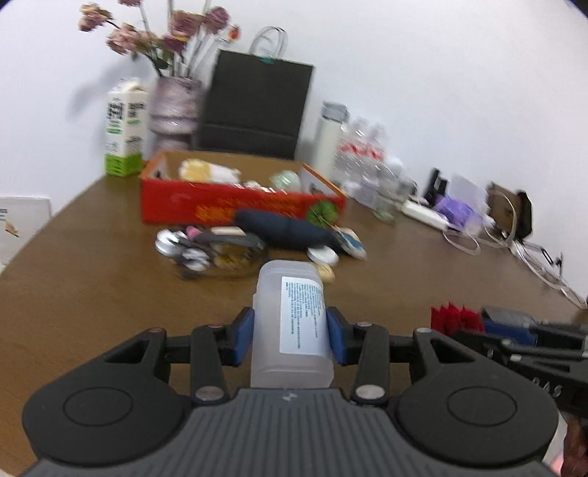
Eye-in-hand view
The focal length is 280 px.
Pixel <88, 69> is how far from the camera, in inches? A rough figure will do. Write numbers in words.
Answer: Twenty-one inches.
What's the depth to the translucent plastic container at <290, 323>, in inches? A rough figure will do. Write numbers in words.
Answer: Five inches.
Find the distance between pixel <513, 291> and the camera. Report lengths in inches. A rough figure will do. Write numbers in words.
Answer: Seventeen inches.
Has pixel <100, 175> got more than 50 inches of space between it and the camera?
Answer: Nope.
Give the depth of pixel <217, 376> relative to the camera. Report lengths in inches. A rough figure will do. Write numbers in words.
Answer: Three inches.
